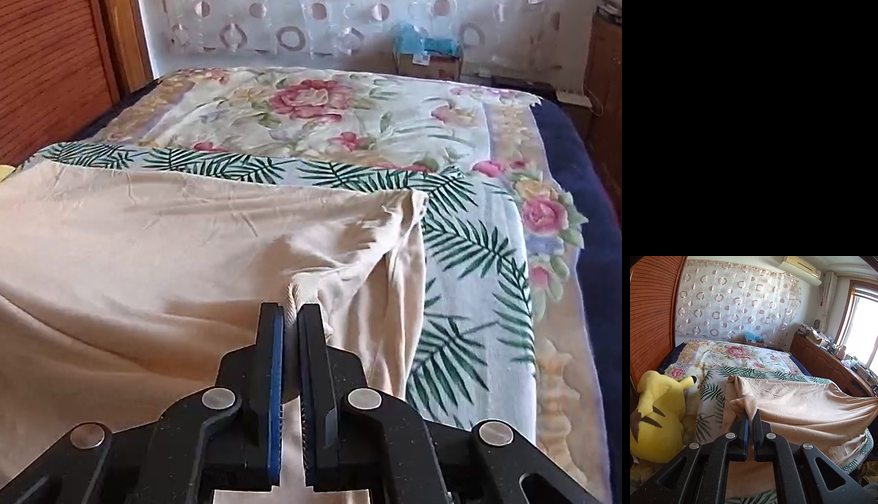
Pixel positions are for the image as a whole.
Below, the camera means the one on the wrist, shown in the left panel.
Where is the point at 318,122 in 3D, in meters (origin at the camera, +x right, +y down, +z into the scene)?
(0.023, -0.365, 1.171)

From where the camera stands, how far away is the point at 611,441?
1.477 feet

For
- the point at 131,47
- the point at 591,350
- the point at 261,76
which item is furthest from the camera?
the point at 131,47

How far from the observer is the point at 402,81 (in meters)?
1.368

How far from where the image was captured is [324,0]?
70.75 inches

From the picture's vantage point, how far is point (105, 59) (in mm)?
1228

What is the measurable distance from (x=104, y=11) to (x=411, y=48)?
4.244 ft

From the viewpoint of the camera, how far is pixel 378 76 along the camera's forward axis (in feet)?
4.586

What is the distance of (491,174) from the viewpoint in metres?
0.943

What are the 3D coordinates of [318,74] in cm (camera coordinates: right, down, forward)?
(3.1, -62.7, 142.6)

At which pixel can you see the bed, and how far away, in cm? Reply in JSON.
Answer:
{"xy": [326, 112], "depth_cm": 121.6}

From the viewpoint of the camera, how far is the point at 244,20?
1944 mm

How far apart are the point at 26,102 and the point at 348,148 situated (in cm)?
91.4

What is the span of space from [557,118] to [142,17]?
213.5 cm

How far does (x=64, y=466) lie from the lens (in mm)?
58

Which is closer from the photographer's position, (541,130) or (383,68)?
(541,130)

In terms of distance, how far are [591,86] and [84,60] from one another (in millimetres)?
2170

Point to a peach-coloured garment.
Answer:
[127, 262]
